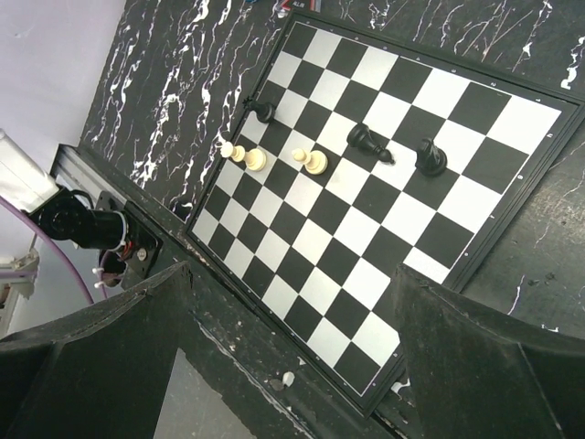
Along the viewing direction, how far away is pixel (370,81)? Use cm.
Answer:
34.8 centimeters
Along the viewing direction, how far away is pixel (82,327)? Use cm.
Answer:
7.9 centimeters
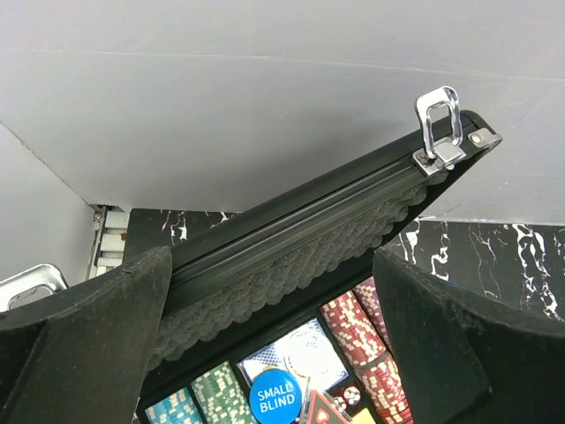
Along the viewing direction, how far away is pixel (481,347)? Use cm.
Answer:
7.1 centimeters
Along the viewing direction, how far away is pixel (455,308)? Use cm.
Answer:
8.3 centimeters
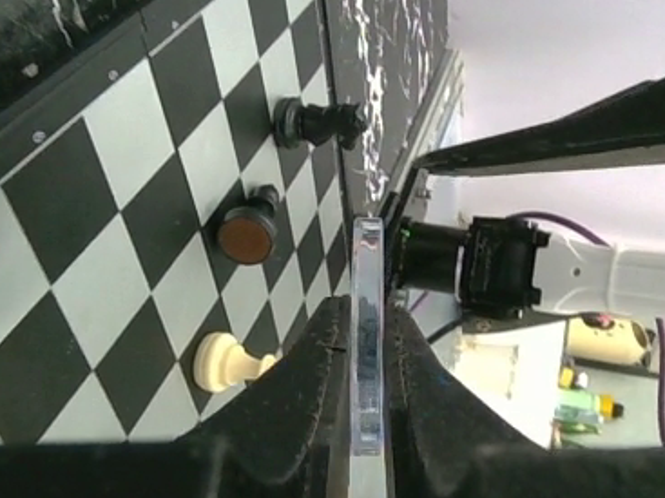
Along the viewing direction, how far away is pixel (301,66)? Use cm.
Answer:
34.9 centimeters
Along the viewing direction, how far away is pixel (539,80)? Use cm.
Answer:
79.6 centimeters
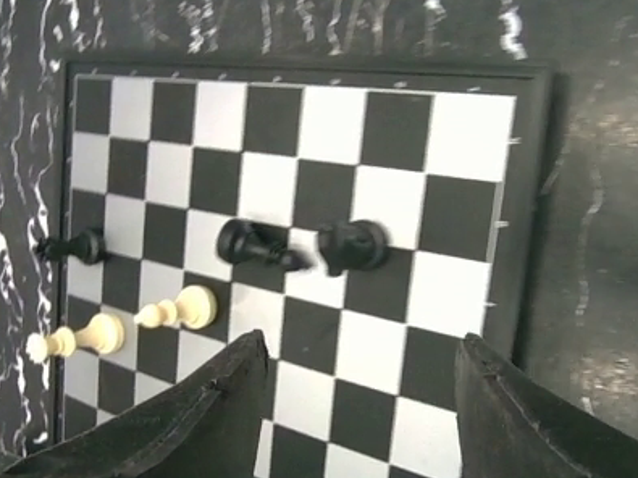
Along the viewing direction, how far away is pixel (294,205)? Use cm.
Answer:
32.7 centimeters
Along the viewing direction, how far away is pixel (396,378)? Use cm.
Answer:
30.1 centimeters
